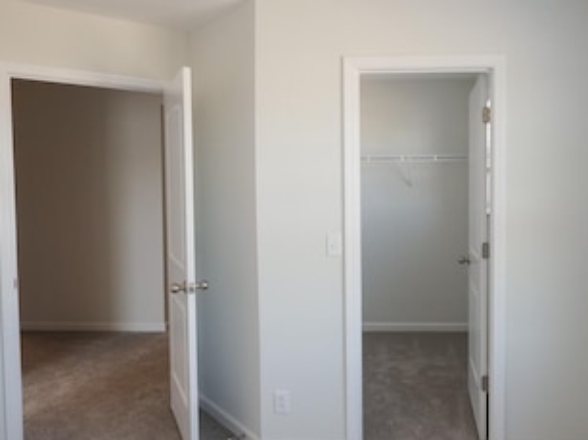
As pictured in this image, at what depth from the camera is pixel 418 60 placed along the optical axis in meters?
2.24

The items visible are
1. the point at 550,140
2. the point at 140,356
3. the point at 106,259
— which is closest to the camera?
the point at 550,140

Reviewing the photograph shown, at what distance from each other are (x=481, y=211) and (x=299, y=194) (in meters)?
0.96

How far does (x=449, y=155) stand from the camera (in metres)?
4.10

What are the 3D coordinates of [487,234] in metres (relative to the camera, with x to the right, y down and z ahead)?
(1.00, 0.08, 2.27)

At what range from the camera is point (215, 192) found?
290 cm

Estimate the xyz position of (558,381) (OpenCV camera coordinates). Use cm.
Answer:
(132, 82, 214)

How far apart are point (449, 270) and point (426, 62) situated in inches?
99.5

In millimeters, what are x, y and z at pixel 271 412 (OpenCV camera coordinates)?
(-75, 983, 2562)

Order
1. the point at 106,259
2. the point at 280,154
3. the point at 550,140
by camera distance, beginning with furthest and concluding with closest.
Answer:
the point at 106,259, the point at 280,154, the point at 550,140

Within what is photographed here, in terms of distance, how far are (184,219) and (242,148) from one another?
45cm

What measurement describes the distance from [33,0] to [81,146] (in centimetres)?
230

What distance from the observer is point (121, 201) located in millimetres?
4975

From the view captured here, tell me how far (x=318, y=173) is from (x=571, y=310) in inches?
56.8

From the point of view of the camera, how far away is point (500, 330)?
2.19m

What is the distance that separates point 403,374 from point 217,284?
1.49 m

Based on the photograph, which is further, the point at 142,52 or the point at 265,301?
the point at 142,52

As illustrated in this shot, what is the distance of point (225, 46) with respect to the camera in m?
2.76

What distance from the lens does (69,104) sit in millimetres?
4991

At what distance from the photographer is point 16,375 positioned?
9.67 feet

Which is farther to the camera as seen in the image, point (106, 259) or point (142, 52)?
point (106, 259)

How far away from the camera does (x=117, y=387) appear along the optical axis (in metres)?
3.66

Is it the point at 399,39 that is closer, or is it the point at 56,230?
the point at 399,39
